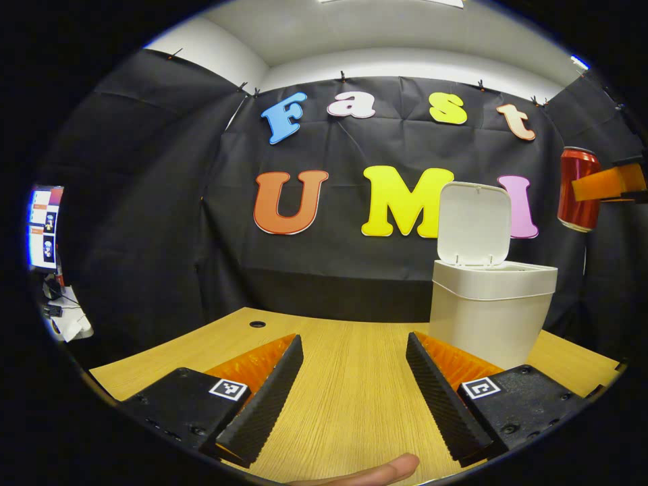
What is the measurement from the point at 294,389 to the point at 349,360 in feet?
0.552

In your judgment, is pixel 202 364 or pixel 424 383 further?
pixel 202 364

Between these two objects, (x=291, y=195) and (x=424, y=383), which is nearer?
(x=424, y=383)

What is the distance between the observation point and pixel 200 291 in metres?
0.764

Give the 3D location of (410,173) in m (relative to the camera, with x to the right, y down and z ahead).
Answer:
(0.306, -0.292, 0.708)

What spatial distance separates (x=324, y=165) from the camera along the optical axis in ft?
2.565

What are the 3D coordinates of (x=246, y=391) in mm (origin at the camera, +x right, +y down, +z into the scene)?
(-37, 70, 67)

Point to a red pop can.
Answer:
[574, 169]

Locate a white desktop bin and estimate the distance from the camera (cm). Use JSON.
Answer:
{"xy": [492, 307], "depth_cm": 21.9}

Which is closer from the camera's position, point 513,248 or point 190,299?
point 513,248

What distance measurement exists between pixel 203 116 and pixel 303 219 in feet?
2.463

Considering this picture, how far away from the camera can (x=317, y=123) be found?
805 millimetres

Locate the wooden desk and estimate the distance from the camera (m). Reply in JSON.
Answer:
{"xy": [347, 398], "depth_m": 0.279}

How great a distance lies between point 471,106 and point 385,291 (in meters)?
1.035

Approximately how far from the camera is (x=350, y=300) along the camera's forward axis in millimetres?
704

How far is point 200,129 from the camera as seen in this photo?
0.718 m

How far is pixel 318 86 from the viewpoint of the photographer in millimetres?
837

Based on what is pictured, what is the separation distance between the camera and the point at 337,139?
788 millimetres

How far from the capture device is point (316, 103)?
82.1cm

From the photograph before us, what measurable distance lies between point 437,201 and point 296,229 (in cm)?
51.1
